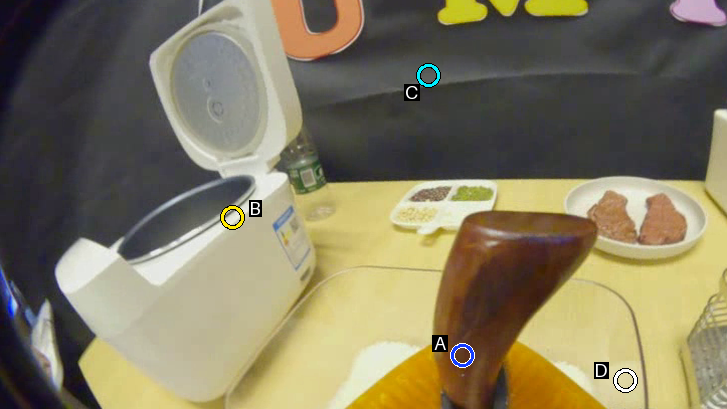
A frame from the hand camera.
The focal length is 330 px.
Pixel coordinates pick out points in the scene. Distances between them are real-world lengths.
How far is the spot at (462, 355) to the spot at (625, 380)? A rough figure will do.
8 inches.

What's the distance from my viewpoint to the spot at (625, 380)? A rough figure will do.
6 inches.

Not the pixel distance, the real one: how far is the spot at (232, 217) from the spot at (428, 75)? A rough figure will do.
23 inches.

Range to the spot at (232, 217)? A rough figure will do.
11 inches.

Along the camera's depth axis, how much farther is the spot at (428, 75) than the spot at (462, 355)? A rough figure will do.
24 inches.

